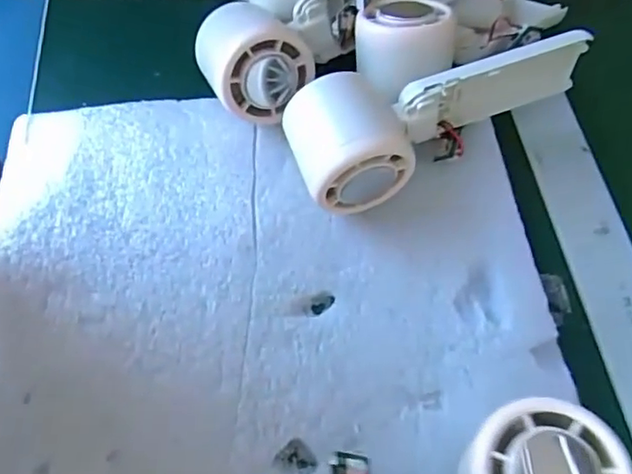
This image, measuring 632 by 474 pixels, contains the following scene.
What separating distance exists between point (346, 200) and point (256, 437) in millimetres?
124

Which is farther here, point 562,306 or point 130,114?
point 130,114

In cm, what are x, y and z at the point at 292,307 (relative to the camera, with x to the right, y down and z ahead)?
(-1.2, 3.6, 29.6)

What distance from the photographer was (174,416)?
26.6 cm

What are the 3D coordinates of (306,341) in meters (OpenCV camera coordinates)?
(-0.005, 0.051, 0.287)

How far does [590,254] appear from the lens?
0.325 m

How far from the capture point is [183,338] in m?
0.284

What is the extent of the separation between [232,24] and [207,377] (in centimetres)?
20.3

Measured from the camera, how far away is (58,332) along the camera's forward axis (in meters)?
0.283

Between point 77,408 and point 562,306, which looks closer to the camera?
point 77,408

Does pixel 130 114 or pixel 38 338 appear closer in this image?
pixel 38 338

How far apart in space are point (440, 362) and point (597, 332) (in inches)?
3.47

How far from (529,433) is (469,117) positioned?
0.598 ft

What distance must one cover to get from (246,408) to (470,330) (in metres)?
0.114

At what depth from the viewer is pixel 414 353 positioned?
0.286m

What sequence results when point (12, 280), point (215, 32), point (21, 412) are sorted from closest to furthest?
point (21, 412) < point (12, 280) < point (215, 32)

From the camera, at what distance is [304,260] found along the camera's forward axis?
0.306 meters

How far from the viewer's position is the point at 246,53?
31.0 cm

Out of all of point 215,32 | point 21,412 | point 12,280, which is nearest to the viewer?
point 21,412

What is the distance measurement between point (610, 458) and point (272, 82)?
0.252 m

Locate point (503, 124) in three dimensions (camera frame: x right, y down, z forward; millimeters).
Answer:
(110, -66, 340)

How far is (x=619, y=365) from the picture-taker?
291 millimetres

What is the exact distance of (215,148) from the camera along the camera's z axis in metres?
0.337
